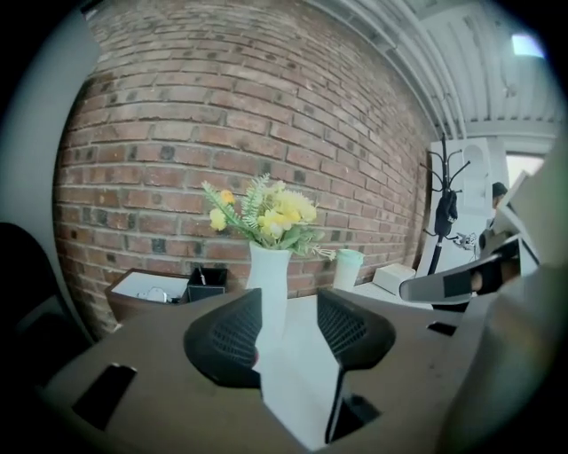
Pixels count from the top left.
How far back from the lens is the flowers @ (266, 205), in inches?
8.2in
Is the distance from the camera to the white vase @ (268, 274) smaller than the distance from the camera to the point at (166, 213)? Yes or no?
Yes
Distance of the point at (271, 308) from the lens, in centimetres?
22.4cm
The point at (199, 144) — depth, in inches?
10.5in
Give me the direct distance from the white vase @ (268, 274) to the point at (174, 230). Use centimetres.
26.9cm
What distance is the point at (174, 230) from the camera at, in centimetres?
28.0cm
